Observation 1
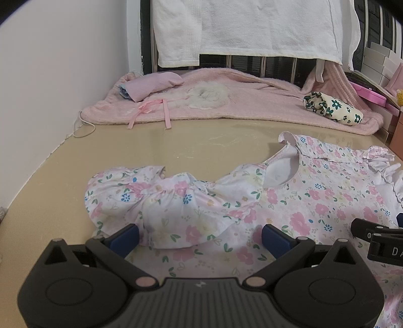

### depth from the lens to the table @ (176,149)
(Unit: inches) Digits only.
10.2

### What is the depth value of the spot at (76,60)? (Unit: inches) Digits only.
11.2

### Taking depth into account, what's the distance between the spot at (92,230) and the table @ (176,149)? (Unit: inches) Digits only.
6.2

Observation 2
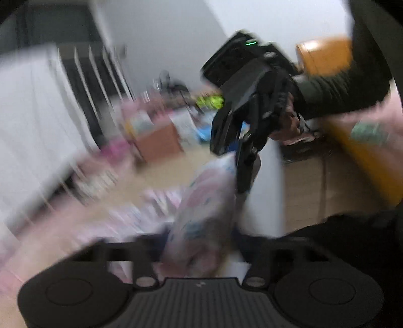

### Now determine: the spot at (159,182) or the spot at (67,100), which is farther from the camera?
spot at (67,100)

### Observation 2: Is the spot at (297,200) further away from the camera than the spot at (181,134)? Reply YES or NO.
YES.

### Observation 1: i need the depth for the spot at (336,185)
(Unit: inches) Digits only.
8.0

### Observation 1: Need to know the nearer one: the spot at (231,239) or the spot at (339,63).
spot at (231,239)

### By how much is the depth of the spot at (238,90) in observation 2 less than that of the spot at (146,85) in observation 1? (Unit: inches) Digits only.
8.7

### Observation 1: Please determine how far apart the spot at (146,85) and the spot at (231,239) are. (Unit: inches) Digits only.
17.1

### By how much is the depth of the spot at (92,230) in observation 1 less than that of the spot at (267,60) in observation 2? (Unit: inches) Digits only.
0.9

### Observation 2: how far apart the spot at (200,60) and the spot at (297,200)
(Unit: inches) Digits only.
45.3

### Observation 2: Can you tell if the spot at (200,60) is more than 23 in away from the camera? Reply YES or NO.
YES.

